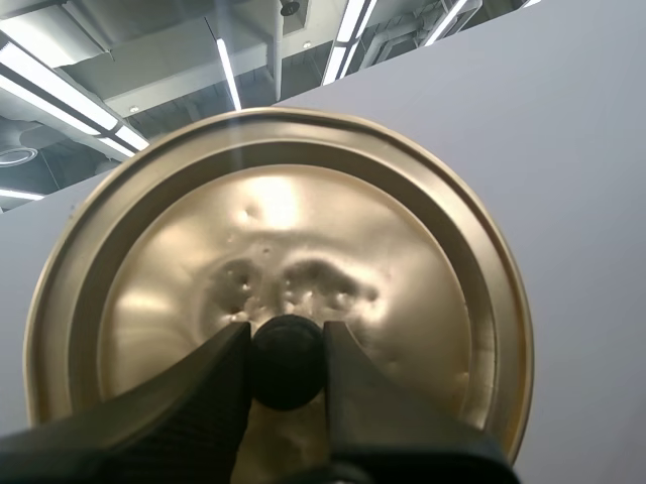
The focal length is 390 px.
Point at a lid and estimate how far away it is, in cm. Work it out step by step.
Pixel: (260, 214)
Endpoints: (50, 256), (523, 293)
Span in the image = √((523 - 50)² + (293 - 256)²) = 474 px
Physical span ≈ 16.2 cm
Depth = focal length · physical span / span in the image = 390 · 16.2 / 474 = 13.3 cm
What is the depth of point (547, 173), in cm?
22.2
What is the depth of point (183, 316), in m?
0.14
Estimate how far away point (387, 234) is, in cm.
14.5
